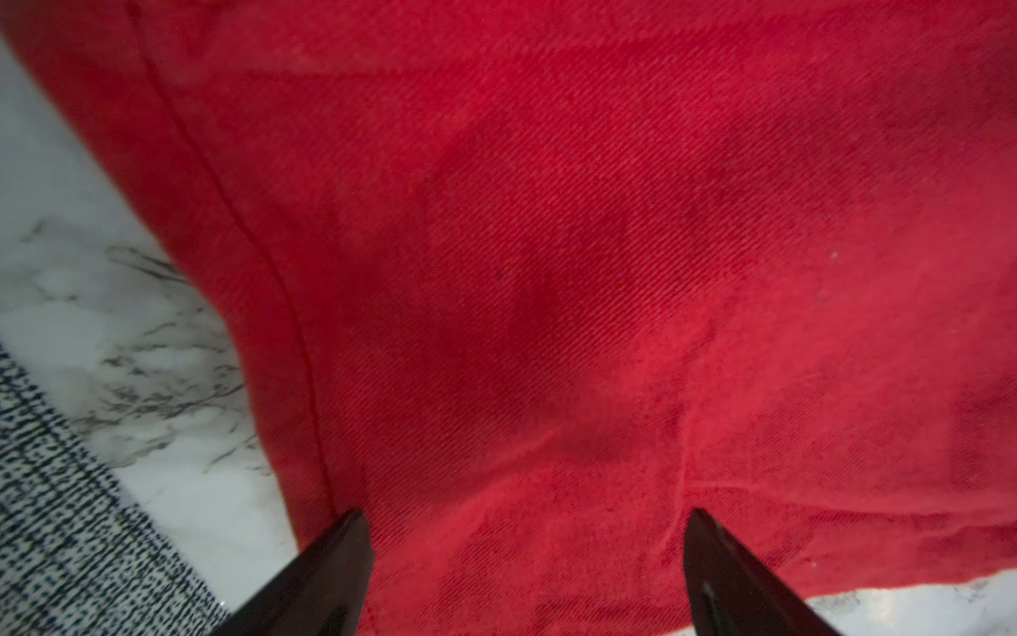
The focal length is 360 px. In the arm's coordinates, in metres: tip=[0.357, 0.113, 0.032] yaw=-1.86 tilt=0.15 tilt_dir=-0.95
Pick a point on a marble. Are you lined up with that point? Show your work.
Marble: pixel (118, 338)
Going straight down, the gripper lands at: (514, 480)
Offset right in the picture ≈ -0.104 m
Offset up in the picture ≈ 0.045 m
Picture right, in the arm's axes = (cos(yaw), sin(yaw)) = (cos(-1.86), sin(-1.86)) = (-0.285, -0.958)
Picture up, in the arm's axes = (-sin(yaw), cos(yaw)) = (0.958, -0.285)
Move = offset right × picture right + offset up × picture up = -0.104 × (-0.285, -0.958) + 0.045 × (0.958, -0.285) = (0.073, 0.087) m
New position = tip + move = (0.357, 0.113) + (0.073, 0.087) = (0.430, 0.200) m
Distance to move = √(0.073² + 0.087²) = 0.114 m
Lined up (within 0.02 m)? 0.114 ≥ 0.02, so no
